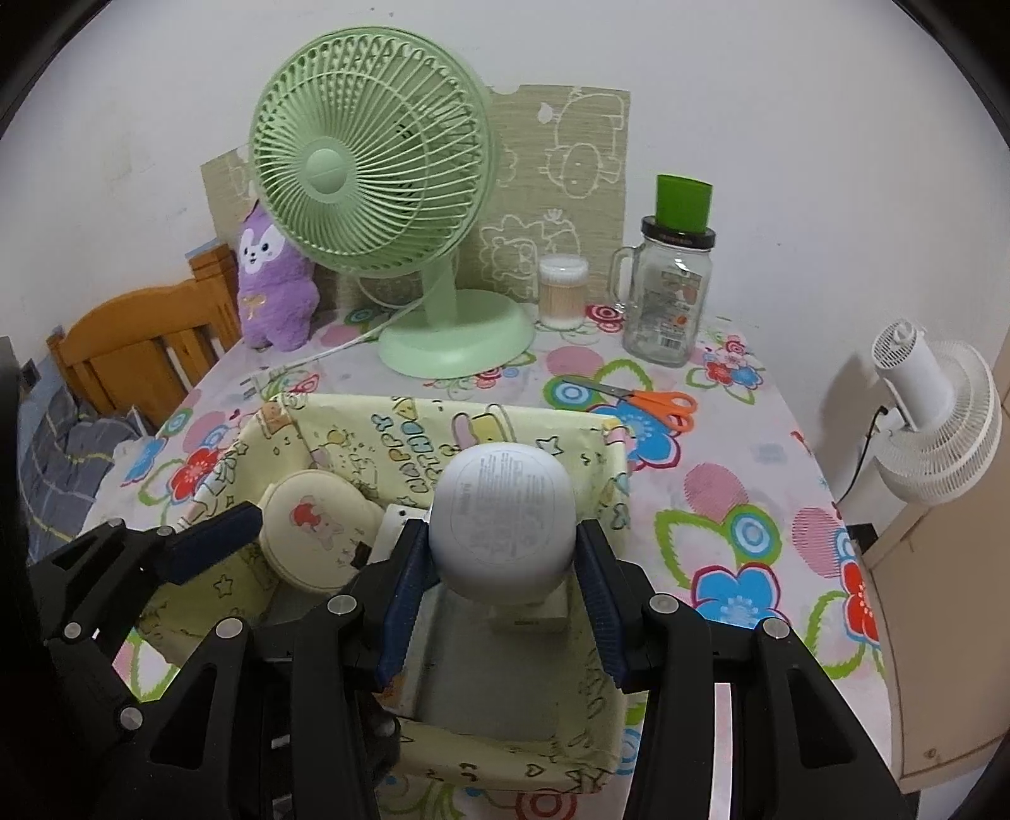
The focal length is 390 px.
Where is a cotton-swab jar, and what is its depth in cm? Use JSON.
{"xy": [562, 272], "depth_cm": 38.2}
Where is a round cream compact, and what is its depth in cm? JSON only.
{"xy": [317, 519], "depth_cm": 20.1}
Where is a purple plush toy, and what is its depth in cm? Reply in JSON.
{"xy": [278, 297], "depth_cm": 39.6}
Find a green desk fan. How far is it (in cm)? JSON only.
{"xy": [373, 155], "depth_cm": 19.4}
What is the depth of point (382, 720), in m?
0.069
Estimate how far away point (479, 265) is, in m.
0.469
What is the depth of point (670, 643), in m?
0.062
